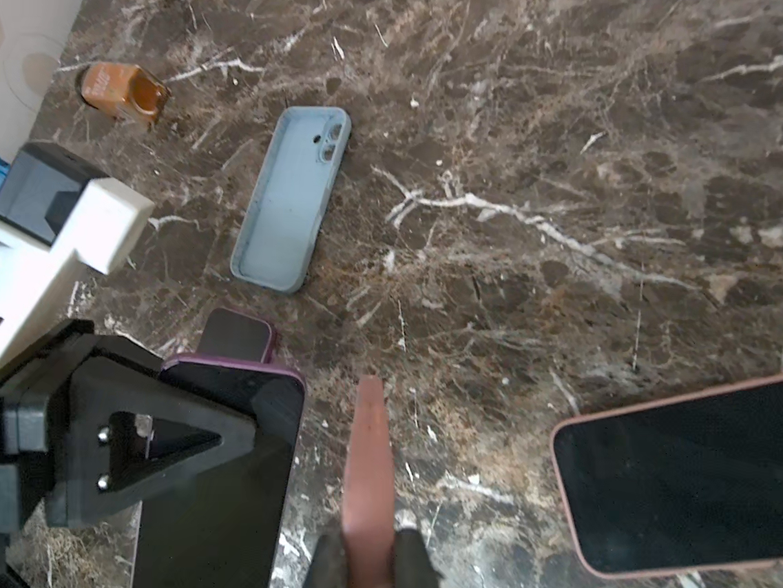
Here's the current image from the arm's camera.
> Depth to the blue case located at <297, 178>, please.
39.5 centimetres.
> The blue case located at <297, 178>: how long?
15.3 centimetres.
